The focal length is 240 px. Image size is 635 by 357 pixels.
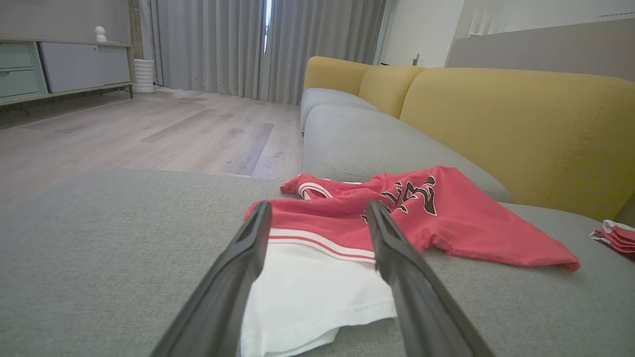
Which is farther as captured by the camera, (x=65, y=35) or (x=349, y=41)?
(x=349, y=41)

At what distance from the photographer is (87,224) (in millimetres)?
249

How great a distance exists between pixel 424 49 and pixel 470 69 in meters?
1.10

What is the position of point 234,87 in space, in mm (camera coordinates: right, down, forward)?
(-1153, -1422, 3332)

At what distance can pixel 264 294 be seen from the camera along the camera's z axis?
19.9 centimetres

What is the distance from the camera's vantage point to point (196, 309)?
0.200ft

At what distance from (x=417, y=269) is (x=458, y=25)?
2.07 m

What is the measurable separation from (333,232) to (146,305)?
176 mm

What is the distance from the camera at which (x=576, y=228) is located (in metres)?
0.42

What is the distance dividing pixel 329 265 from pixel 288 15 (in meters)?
3.63

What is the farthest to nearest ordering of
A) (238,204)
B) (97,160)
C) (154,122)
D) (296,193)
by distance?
(154,122), (97,160), (296,193), (238,204)

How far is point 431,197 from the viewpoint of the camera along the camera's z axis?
1.221 feet

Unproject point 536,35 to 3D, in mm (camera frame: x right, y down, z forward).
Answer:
(978, -695, 1032)

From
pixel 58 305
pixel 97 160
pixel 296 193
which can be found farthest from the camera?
pixel 97 160

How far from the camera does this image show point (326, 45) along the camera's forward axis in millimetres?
3199

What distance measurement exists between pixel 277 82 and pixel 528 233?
351.0 centimetres

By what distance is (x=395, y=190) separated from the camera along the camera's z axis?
1.100ft

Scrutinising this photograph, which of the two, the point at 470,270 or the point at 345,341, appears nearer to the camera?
the point at 345,341

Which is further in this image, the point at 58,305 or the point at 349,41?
the point at 349,41

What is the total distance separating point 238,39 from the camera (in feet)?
10.13

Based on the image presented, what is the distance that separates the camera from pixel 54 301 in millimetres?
169

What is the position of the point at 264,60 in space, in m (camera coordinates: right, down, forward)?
(-0.718, -1.737, 3.223)

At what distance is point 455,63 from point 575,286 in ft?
5.75
